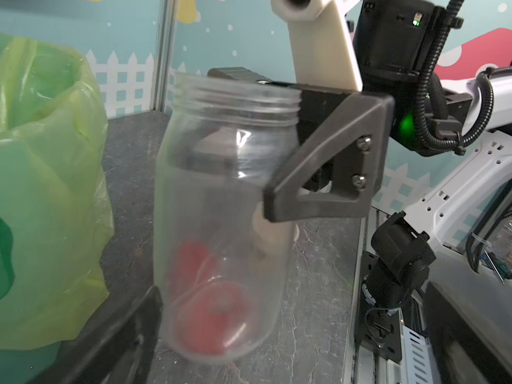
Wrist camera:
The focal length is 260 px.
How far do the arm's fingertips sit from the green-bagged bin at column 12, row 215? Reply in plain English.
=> Measured at the fingertips, my distance to the green-bagged bin at column 12, row 215 is 144 millimetres.
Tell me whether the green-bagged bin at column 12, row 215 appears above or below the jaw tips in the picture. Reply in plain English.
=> In the picture, the green-bagged bin at column 12, row 215 is above the jaw tips.
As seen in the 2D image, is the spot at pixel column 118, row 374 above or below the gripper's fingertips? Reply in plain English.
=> In the 2D image, the spot at pixel column 118, row 374 is below the gripper's fingertips.
